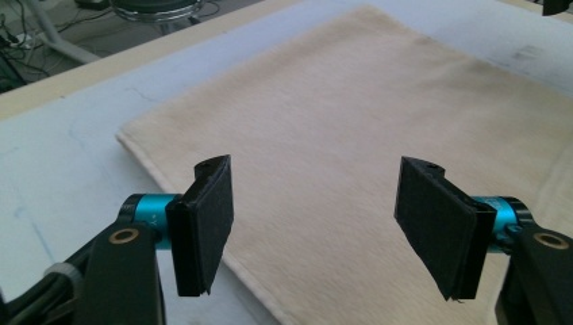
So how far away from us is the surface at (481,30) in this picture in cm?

41.2 cm.

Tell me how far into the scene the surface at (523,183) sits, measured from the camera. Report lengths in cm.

23.6 cm.

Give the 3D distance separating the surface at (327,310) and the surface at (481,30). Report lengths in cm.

44.3 cm.

